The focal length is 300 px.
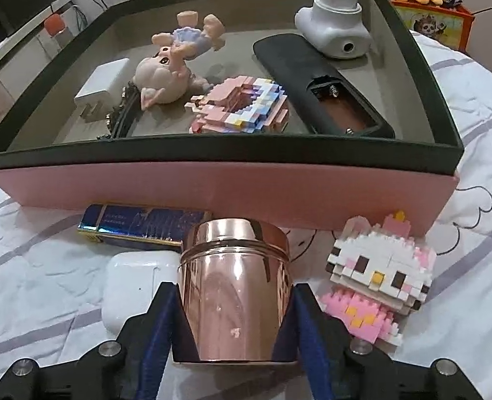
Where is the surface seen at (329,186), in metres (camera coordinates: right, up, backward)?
(0.033, 0.005, -0.116)

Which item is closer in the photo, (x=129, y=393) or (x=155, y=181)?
(x=129, y=393)

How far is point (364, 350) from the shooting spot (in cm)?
7.2

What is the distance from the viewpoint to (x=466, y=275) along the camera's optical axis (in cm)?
11.4

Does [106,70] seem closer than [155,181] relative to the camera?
No

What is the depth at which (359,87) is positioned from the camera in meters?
0.20

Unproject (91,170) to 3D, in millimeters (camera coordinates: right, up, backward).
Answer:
(-76, 16, -135)

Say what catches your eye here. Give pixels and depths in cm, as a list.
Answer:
- box (219, 186): 13.0 cm
- copper tin (234, 287): 9.6 cm

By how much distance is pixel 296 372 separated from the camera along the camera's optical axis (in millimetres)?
108

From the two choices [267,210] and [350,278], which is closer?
[350,278]

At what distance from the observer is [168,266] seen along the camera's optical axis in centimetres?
13.0

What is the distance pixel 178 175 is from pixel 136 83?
0.11 metres

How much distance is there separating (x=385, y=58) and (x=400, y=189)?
0.461ft

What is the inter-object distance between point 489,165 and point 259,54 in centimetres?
18.8

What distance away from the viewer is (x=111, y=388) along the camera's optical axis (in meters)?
0.06

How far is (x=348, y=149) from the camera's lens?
100 mm

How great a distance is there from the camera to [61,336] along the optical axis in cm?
13.0

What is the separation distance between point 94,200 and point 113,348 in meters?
0.11
